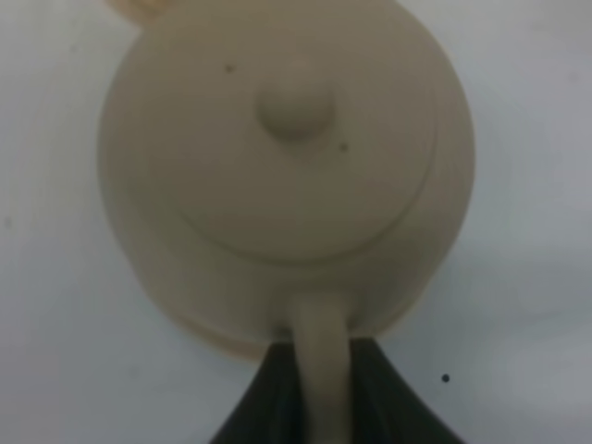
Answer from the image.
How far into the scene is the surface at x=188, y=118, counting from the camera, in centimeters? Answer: 17.2 centimeters
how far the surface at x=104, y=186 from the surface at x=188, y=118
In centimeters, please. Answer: 4.2 centimeters
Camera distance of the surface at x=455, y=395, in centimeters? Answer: 22.1 centimeters
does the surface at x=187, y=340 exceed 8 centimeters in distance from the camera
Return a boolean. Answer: true
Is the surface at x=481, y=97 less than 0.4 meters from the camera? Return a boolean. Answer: true
